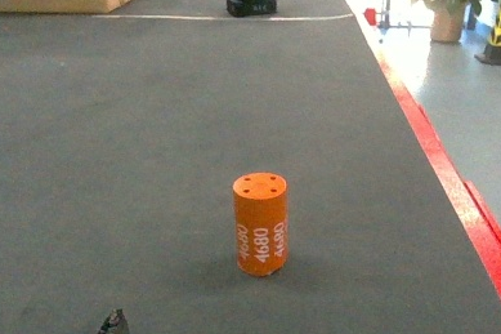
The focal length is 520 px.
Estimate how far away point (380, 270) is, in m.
0.454
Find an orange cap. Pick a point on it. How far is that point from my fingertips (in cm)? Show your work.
Where the fingertips would meet: pixel (332, 329), depth ≈ 10.1 cm
Orange cap: pixel (260, 225), depth ≈ 41.6 cm
Ahead = object depth − fingertip depth = 41.6 − 10.1 = 31.5 cm
Right of the fingertips ≈ -3.0 cm
Down from the fingertips ≈ -1.3 cm
Straight-line distance = √(ahead² + right² + down²) = √(31.5² + (-3.0)² + (-1.3)²) = 31.7 cm
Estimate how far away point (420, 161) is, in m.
0.656
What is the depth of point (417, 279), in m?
0.445
